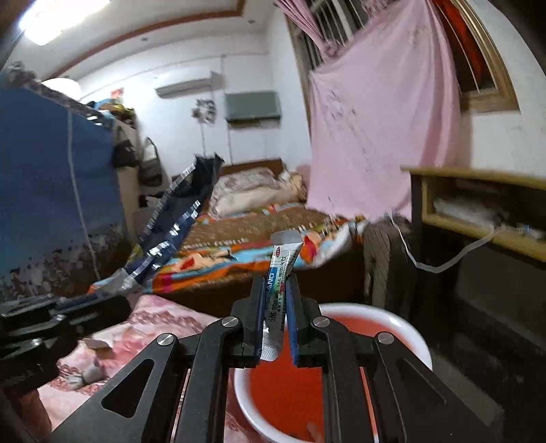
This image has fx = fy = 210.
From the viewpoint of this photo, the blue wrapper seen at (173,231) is 13.0 centimeters away.
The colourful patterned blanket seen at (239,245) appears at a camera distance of 109.2 centimeters.
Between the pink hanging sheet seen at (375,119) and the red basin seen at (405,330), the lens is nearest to the red basin.
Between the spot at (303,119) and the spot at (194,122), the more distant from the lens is the spot at (194,122).
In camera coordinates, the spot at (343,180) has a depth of 143.6 centimeters.
